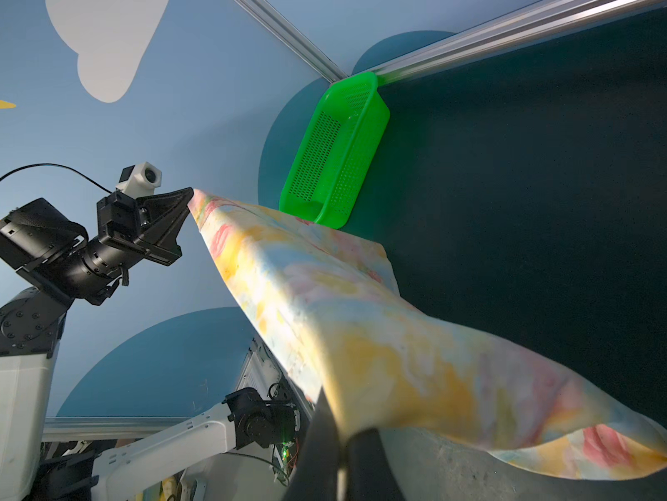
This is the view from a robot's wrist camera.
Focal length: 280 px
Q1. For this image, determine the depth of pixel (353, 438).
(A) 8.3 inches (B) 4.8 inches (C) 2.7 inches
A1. (C)

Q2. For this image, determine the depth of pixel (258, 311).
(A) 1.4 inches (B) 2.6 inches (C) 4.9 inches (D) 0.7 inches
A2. (C)

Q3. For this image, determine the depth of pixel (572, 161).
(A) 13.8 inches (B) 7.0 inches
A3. (A)

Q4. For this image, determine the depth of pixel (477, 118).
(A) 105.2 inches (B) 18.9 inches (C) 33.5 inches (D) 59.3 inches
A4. (B)

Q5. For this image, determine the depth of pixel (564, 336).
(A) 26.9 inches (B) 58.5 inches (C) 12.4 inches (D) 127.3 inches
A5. (C)

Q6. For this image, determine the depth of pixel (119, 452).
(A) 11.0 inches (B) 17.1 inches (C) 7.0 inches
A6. (B)

